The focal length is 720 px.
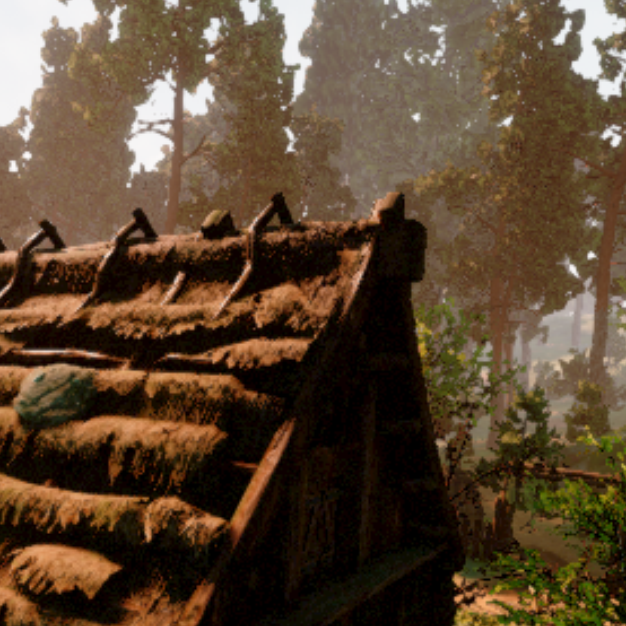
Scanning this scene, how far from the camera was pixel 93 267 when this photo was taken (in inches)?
365

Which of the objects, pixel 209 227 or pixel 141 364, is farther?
pixel 209 227

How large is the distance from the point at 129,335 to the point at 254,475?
2822 millimetres

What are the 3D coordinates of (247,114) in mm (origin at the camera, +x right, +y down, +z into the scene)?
(-6090, -16465, 65311)

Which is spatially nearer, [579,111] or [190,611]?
[190,611]

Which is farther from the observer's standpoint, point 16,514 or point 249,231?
point 249,231

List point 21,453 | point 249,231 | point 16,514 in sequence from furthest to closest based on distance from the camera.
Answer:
point 249,231 → point 21,453 → point 16,514

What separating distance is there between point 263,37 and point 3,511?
6031cm

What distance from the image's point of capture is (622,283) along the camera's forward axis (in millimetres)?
62586

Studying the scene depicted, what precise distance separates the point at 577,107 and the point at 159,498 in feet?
209

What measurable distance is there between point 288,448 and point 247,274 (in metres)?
2.55

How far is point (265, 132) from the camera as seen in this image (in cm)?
6532

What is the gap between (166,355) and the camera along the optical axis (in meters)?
7.50

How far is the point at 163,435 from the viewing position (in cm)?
635

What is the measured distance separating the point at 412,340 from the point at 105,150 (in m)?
68.8

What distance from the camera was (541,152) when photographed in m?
62.4

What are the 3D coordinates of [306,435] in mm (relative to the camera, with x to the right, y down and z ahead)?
(-75, 1097, 6499)

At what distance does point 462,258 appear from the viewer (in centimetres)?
6509

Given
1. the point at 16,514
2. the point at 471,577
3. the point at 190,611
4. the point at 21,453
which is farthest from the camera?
the point at 471,577

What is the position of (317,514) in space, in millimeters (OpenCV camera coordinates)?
(47, 2311, 8250)

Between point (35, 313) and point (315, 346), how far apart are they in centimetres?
392

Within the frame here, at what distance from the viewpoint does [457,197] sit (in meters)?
67.1

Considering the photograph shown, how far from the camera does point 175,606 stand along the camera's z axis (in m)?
5.05
